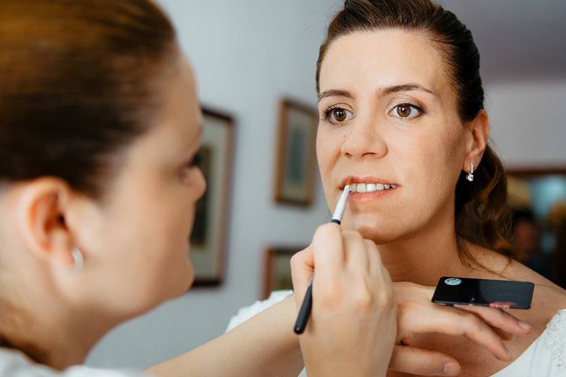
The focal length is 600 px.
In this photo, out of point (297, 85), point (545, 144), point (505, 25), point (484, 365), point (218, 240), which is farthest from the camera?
point (545, 144)

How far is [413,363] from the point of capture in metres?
0.85

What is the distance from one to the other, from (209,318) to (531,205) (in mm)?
6150

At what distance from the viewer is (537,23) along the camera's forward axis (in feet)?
12.1

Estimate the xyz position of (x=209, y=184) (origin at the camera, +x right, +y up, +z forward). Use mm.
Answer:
(-276, 16, 2279)

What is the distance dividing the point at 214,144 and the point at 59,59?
1.79 m

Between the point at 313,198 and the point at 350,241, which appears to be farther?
the point at 313,198

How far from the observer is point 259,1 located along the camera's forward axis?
2.57 metres

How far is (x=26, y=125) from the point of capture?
1.67 feet

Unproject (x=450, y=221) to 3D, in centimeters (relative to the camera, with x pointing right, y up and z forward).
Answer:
(34, -7, 123)

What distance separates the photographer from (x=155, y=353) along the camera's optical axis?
2.03 meters

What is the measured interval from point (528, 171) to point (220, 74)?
3.62m

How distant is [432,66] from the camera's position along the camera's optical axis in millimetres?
1127

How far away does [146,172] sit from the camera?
57 centimetres

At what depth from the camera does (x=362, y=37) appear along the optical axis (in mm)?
1172

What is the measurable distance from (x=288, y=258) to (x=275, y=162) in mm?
431

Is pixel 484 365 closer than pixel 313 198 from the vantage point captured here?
Yes

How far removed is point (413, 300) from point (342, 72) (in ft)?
1.60

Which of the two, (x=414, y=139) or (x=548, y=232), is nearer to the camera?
(x=414, y=139)

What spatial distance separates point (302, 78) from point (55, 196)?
2.44 m

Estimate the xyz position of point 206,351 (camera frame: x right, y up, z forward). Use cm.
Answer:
(-12, -27, 99)

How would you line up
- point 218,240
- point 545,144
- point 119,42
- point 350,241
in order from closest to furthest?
point 119,42 → point 350,241 → point 218,240 → point 545,144

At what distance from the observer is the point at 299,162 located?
2.83m
